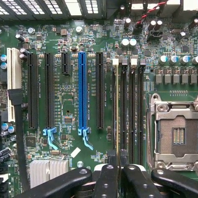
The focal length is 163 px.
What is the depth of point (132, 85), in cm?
19.6
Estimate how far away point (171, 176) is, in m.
0.098
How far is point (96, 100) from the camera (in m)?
0.195
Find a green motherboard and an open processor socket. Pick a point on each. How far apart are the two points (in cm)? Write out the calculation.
Green motherboard: at (70, 149), depth ~ 20.1 cm
Open processor socket: at (180, 136), depth ~ 19.6 cm
Difference in the image plane ~ 13.5 cm
Depth difference = 20.1 - 19.6 = 0.5 cm
Total distance = sqrt(difference in the image plane**2 + depth difference**2) = sqrt(13.5**2 + 0.5**2) = 13.5 cm
